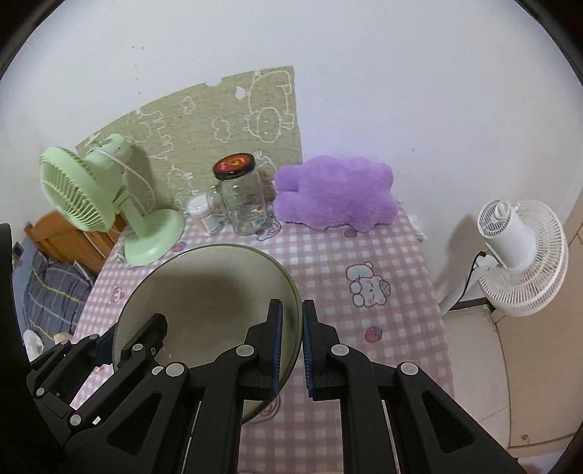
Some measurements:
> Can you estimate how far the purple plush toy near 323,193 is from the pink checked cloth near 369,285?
16.8 cm
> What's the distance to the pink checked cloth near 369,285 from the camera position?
32.1 cm
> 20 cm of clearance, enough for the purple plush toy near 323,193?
yes
